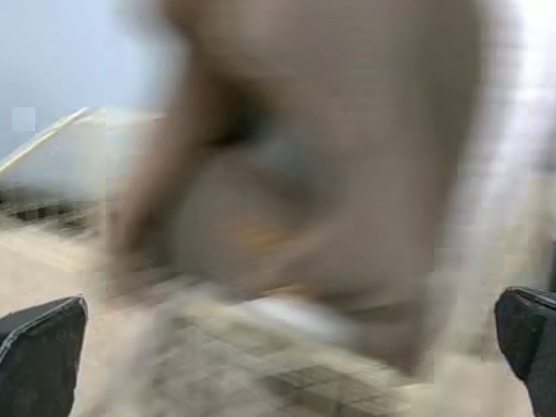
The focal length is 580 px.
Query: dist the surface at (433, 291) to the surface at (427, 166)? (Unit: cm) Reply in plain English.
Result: It's about 3.1 cm.
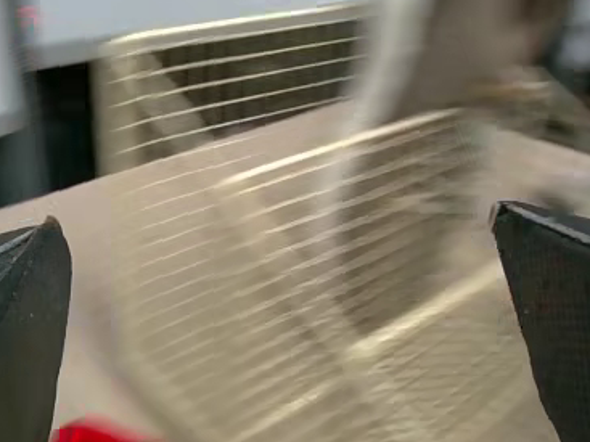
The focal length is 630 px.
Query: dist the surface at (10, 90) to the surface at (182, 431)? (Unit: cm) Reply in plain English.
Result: It's about 52.1 cm.
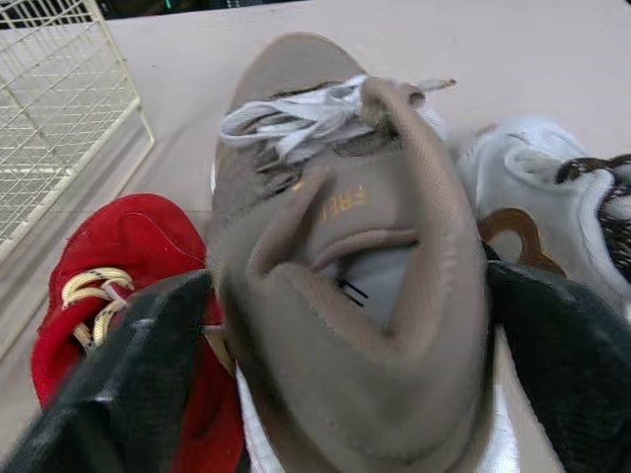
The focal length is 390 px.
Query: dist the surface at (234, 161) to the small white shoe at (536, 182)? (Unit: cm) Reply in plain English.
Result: It's about 10.8 cm.
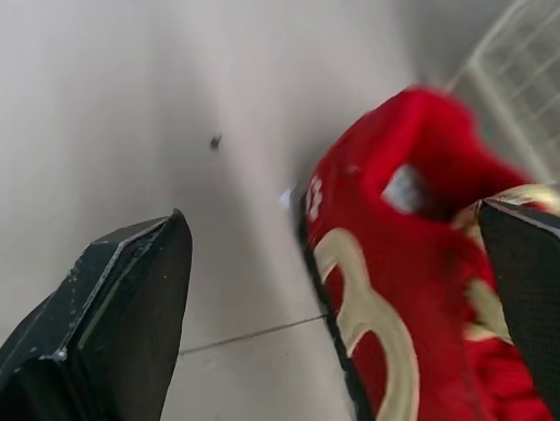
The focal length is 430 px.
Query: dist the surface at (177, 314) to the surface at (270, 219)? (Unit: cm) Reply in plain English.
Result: It's about 8.3 cm.
